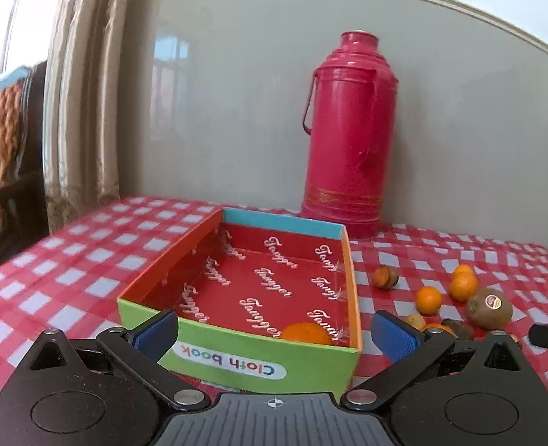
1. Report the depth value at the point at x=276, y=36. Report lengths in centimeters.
~53.1 cm.
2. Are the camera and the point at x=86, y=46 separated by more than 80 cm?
Nope.
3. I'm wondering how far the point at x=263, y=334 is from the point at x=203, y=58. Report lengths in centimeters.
~58.4 cm.
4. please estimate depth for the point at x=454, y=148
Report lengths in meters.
~0.536 m.
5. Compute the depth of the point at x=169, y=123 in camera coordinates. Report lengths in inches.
~24.5 in.
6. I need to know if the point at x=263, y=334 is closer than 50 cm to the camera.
Yep.
